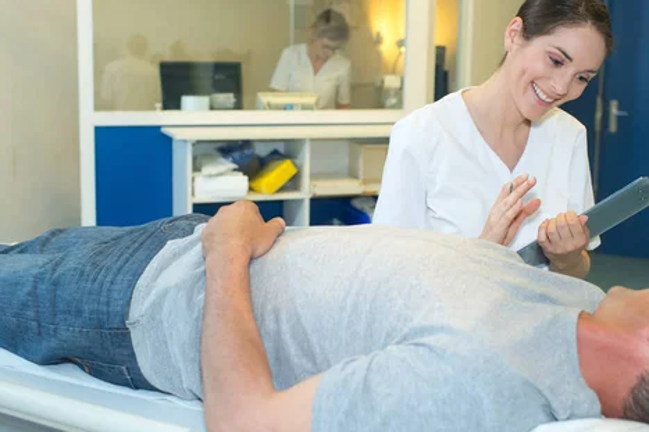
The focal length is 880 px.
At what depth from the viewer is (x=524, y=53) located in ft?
5.91

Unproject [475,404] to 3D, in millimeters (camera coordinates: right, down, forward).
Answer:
(191, 238, 1107)

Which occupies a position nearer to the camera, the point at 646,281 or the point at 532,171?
the point at 532,171

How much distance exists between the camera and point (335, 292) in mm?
1343

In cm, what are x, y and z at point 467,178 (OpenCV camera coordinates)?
(31, -8, 189)

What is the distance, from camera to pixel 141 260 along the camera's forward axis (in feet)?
4.98

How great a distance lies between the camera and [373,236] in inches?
57.0

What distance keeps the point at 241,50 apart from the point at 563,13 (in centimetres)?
254

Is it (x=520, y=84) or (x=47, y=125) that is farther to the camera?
(x=47, y=125)

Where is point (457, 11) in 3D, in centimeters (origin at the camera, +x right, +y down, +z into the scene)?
(68, -103, 442)

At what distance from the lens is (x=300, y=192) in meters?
3.86

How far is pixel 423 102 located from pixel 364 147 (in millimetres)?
468

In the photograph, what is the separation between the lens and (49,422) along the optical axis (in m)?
1.28

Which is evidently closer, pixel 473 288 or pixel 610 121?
pixel 473 288

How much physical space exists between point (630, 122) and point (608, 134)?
0.15 meters

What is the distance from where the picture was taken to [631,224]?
568 centimetres

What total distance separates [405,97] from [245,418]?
3211 mm

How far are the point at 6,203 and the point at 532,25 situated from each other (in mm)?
3179

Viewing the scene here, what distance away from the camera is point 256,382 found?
119cm

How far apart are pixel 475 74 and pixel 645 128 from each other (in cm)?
157

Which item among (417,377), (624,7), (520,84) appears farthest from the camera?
(624,7)

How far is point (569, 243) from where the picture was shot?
1.69m

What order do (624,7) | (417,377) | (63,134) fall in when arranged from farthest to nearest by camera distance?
(624,7)
(63,134)
(417,377)
